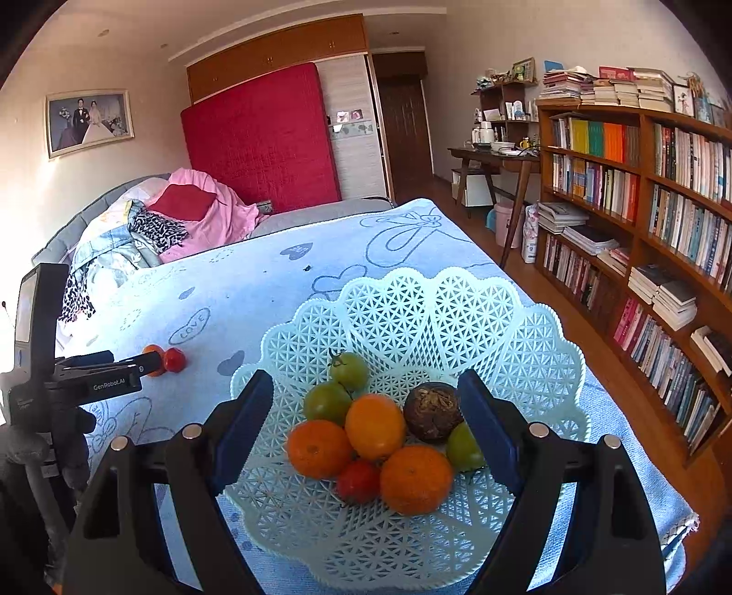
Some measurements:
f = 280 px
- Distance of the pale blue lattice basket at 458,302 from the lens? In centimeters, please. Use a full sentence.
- The pale blue lattice basket at 458,302 appears at a camera distance of 20.8cm.
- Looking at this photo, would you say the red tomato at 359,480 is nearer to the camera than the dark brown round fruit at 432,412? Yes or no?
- Yes
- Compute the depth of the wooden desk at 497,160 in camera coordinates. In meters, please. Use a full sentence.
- The camera is separated from the wooden desk at 497,160 by 1.471m.
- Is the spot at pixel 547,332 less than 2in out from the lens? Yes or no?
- No
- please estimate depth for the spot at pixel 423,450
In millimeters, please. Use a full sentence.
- Seen from the camera, the spot at pixel 423,450 lies at a depth of 130mm.
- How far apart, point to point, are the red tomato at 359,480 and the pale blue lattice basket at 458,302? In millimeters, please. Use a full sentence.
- Taking depth into account, the red tomato at 359,480 and the pale blue lattice basket at 458,302 are 144mm apart.
